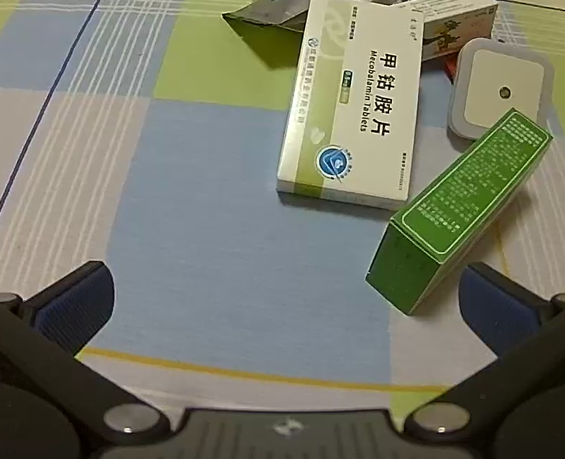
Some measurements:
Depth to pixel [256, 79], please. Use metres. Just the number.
0.346
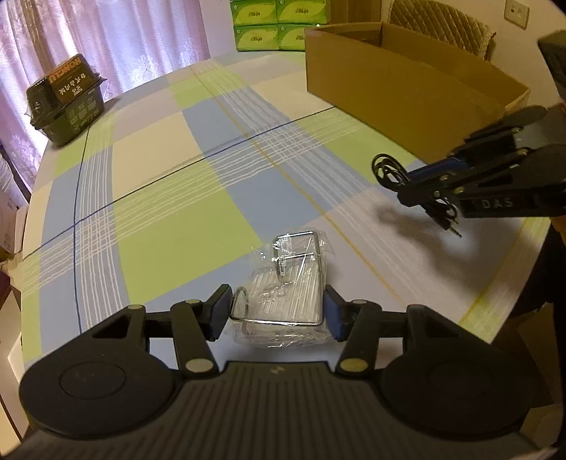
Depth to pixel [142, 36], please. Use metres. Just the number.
1.014
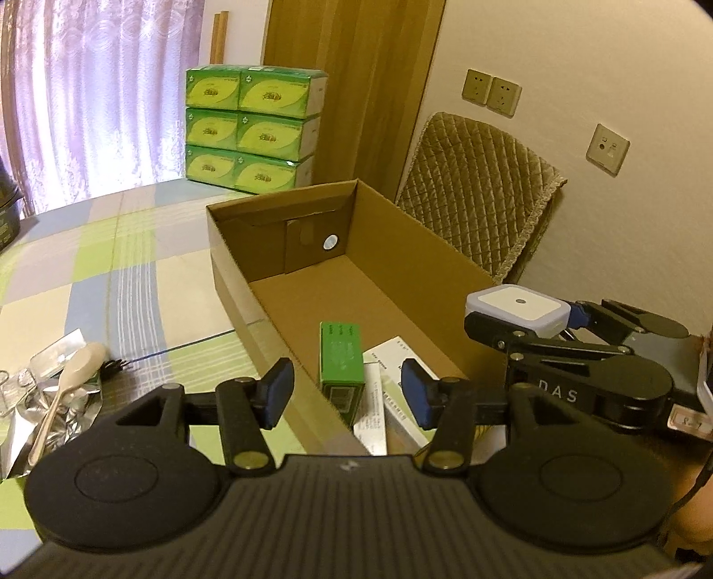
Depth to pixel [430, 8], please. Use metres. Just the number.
0.661
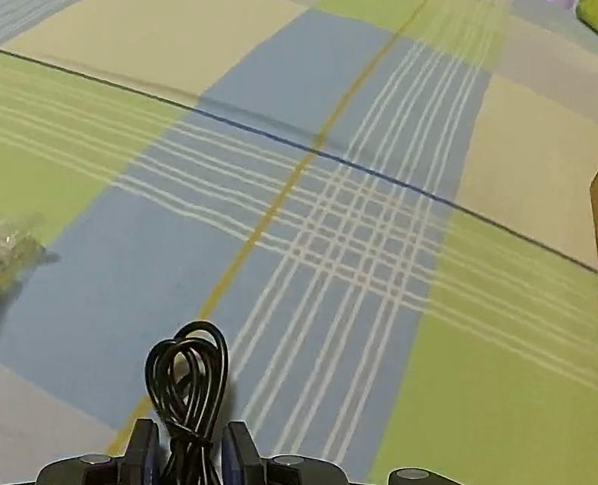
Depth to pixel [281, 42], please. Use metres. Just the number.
0.360
